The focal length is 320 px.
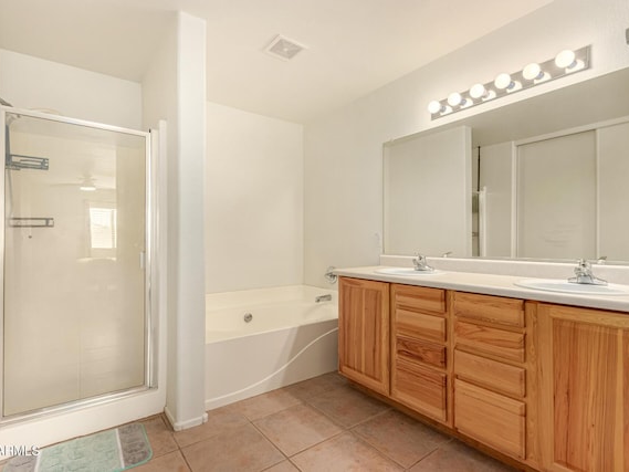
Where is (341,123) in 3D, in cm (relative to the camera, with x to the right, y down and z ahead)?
(26, -111, 317)

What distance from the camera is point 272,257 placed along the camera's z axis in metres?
3.47

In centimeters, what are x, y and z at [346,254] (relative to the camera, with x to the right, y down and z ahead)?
(31, 18, 313)

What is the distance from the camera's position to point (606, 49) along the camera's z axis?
1598mm

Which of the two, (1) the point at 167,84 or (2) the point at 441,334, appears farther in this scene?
(1) the point at 167,84

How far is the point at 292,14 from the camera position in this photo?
187 centimetres

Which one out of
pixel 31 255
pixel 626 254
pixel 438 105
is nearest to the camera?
pixel 626 254

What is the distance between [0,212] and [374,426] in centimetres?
232

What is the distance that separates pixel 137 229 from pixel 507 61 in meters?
2.55

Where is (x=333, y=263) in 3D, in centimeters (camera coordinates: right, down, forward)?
(19, 28, 329)

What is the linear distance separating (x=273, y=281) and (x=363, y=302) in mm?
1512

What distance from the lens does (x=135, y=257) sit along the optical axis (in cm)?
216

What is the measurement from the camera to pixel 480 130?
211cm

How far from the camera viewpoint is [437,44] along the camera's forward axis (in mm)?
2149

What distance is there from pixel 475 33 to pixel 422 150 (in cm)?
78

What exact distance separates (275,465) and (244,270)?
1.95 meters

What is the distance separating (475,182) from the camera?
2.14 metres

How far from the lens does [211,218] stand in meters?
3.07

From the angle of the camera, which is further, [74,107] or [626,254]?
[74,107]

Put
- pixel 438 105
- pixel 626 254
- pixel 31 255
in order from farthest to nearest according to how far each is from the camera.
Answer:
pixel 438 105 > pixel 31 255 > pixel 626 254

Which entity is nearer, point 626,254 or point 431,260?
point 626,254

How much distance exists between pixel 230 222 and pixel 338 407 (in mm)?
1930

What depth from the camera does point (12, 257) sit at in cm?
182
